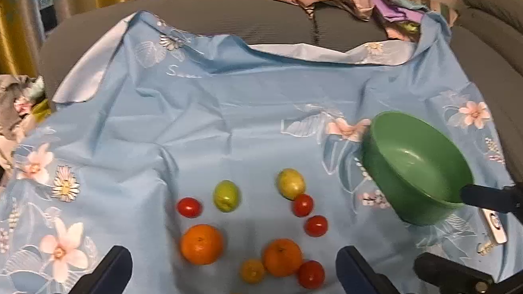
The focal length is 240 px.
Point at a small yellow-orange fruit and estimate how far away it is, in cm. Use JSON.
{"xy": [252, 271], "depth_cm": 24.0}
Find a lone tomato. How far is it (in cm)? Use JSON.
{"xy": [189, 207], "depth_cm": 29.5}
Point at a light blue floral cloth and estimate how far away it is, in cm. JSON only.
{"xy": [220, 109], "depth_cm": 44.4}
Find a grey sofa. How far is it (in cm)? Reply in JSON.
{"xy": [196, 10], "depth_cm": 49.5}
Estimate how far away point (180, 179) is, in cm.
34.5
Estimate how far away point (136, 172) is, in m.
0.313
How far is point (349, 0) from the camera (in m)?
0.510
